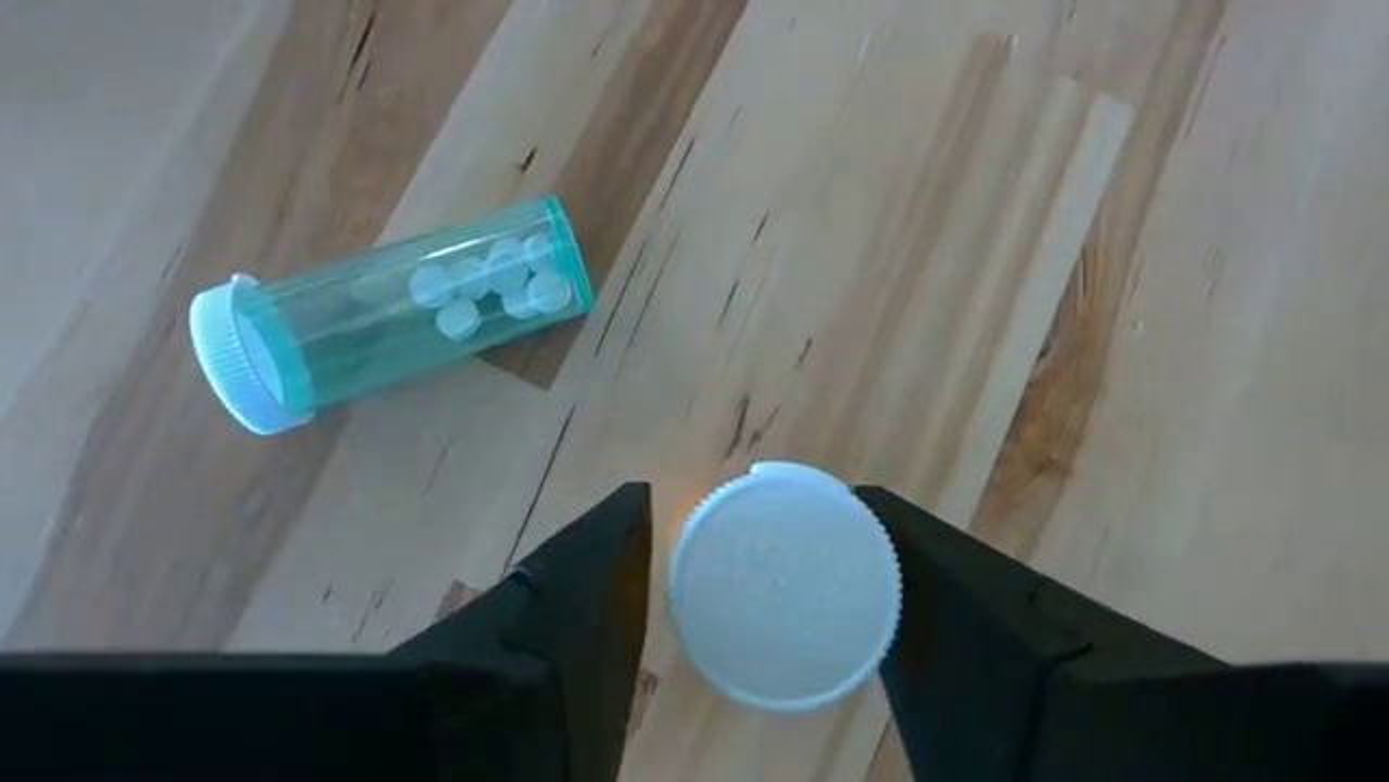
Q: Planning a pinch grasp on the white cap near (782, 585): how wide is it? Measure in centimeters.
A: 2.5
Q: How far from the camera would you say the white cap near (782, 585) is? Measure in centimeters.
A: 7.6
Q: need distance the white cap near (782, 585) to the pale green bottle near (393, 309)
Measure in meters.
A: 0.091
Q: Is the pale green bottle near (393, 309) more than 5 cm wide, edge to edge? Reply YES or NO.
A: NO.
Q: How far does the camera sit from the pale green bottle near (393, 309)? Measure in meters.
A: 0.128
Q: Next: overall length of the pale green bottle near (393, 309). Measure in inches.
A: 2.6
